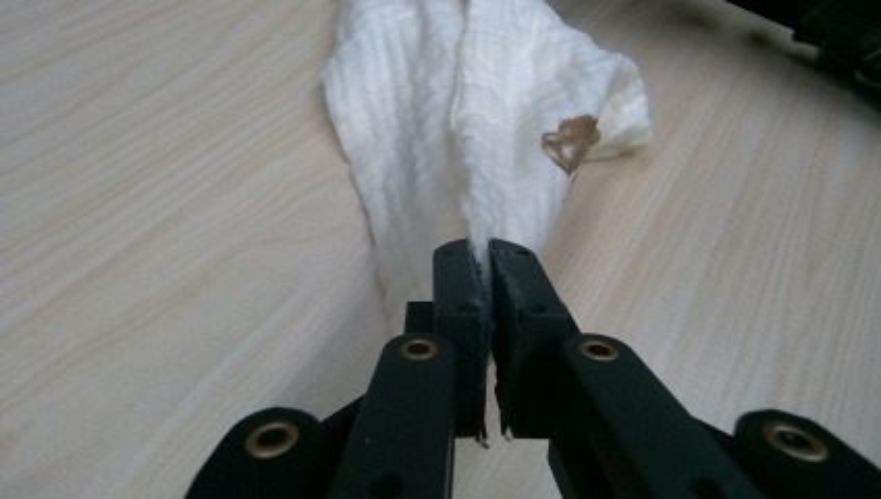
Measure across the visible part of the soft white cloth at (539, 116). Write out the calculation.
Real size ≈ 14.0 cm
Opposite edges: (351, 172), (642, 87)
Apparent size = √((642 - 351)² + (172 - 87)²) = 303 px
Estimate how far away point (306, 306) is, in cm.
16.1
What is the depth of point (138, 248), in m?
0.17
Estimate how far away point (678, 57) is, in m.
0.27
